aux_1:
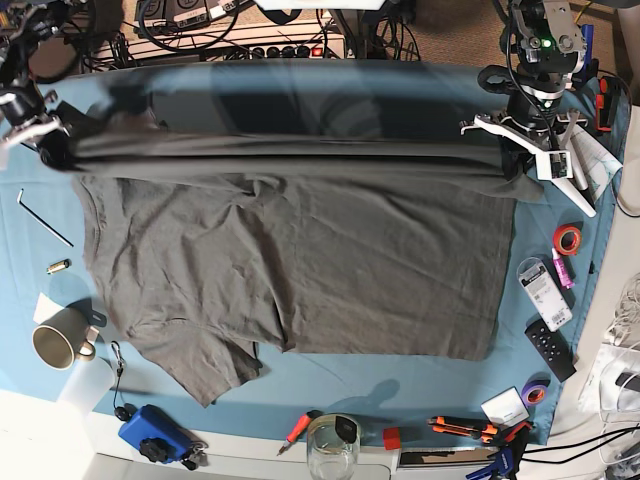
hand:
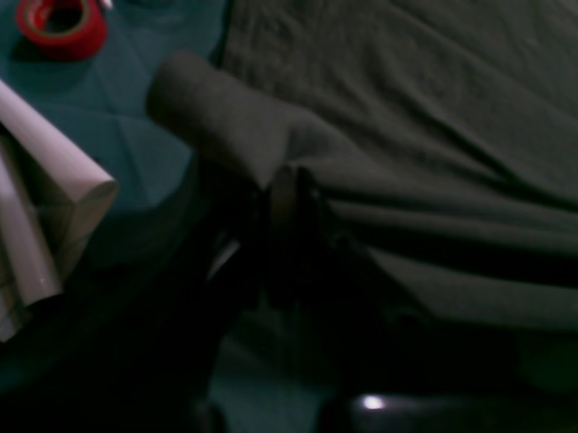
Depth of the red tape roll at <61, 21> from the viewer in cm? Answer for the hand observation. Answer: approx. 20.4 cm
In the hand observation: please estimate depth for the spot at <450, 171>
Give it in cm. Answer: approx. 21.2 cm
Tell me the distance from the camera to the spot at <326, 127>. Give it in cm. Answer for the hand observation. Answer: approx. 20.6 cm
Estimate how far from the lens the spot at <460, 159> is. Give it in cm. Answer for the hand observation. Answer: approx. 21.4 cm
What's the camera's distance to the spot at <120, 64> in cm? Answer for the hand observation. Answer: approx. 20.4 cm
